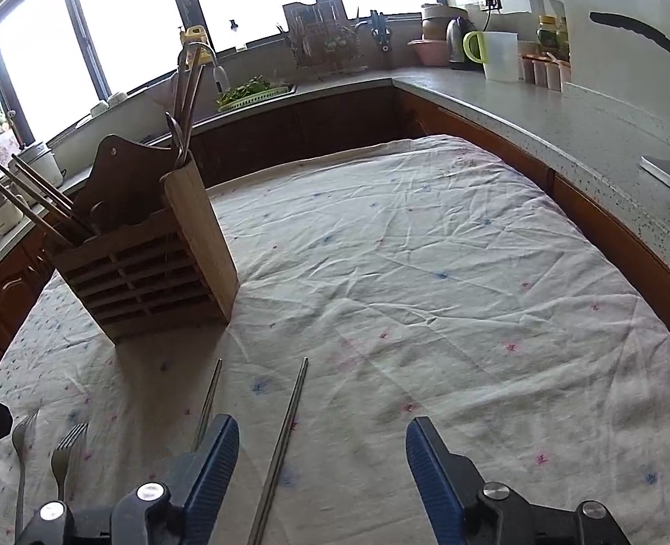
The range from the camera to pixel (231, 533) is 6.0 inches.
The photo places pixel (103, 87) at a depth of 62.7 inches.
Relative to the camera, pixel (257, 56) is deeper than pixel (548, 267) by 47.6 inches.
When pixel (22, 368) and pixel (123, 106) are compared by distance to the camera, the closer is pixel (22, 368).
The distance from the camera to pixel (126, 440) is 8.5 inches.
